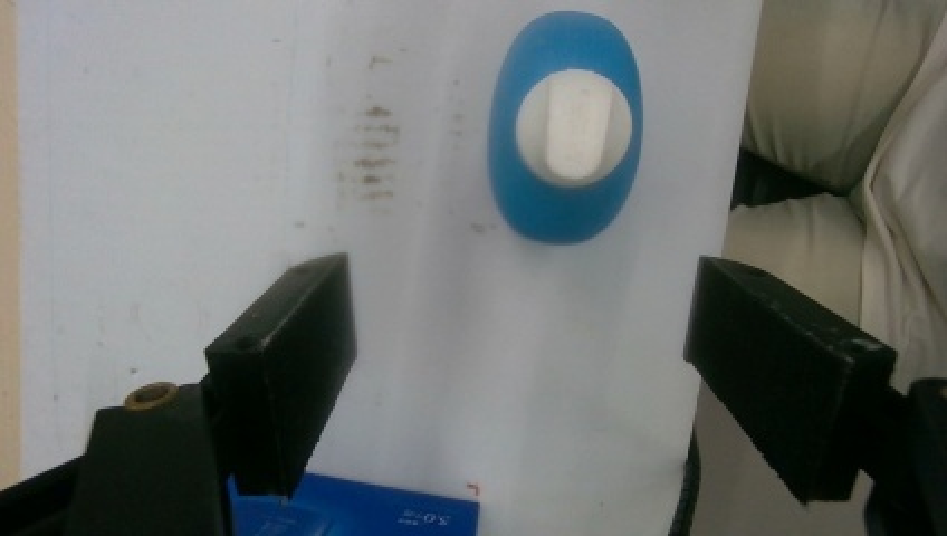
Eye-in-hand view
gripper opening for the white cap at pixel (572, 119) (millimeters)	32
